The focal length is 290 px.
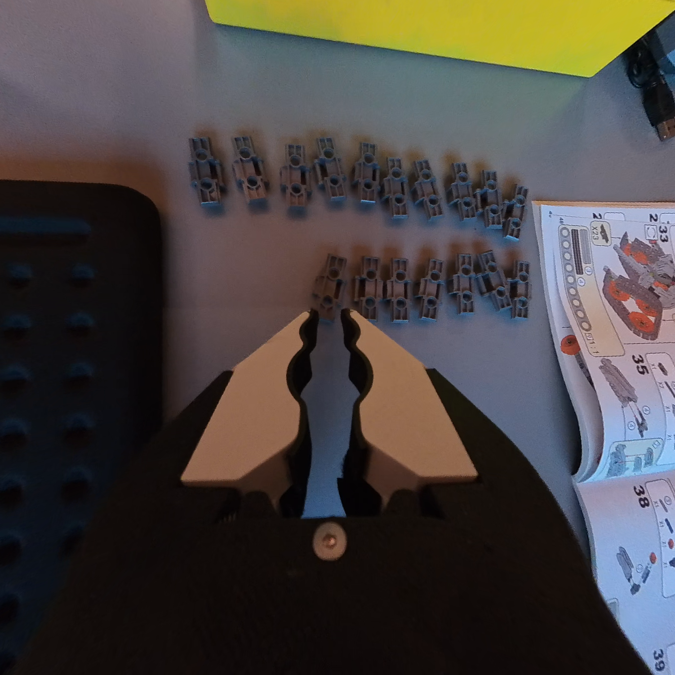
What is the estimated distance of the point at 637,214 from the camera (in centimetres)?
21.1

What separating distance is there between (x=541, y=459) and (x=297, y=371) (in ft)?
0.57

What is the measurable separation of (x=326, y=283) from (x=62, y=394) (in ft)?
0.42

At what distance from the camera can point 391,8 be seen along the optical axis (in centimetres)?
16.3

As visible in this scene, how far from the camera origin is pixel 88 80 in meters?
0.15

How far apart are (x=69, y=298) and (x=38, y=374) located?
0.03m

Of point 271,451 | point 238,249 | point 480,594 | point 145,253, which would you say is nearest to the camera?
point 480,594

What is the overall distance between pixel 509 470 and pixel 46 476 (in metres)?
0.17

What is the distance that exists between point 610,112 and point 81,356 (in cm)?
37.1

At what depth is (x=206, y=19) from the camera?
0.555 ft

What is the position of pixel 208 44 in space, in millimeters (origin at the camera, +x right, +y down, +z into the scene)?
(-74, -170, 168)

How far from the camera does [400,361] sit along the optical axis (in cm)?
9.9

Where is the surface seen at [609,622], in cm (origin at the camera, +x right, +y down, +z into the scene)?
(4.2, 4.4, 4.5)

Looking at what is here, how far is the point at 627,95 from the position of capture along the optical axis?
0.22 m

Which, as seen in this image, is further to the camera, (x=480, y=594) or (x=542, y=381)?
(x=542, y=381)

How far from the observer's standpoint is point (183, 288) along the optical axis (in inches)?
6.04

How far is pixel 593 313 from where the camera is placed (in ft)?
0.62

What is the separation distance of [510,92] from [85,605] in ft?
1.02

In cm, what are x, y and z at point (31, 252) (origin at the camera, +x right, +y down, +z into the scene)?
(-13.1, -3.6, 12.4)

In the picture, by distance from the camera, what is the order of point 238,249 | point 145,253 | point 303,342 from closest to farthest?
point 303,342
point 145,253
point 238,249

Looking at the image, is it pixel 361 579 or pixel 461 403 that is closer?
pixel 361 579

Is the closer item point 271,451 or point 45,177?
point 271,451

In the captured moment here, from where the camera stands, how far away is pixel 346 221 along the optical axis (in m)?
0.17
